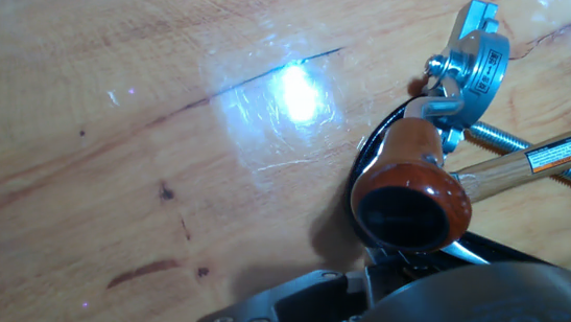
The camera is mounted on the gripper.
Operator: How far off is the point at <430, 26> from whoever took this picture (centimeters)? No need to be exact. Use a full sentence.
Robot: The distance between the lens and the point at <430, 26> is 42 cm.
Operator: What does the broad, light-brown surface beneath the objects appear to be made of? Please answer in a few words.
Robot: Wood with a glossy finish
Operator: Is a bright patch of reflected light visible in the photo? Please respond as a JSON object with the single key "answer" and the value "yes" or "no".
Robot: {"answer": "yes"}
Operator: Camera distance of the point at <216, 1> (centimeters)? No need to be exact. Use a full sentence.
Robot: Along the camera's viewing axis, the point at <216, 1> is 41 cm out.
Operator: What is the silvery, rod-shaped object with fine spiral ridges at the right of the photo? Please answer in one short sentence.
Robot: It is a threaded metal rod.
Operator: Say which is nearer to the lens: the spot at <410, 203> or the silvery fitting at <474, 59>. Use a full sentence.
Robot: For the spot at <410, 203> versus the silvery fitting at <474, 59>, closer to the camera is the spot at <410, 203>.
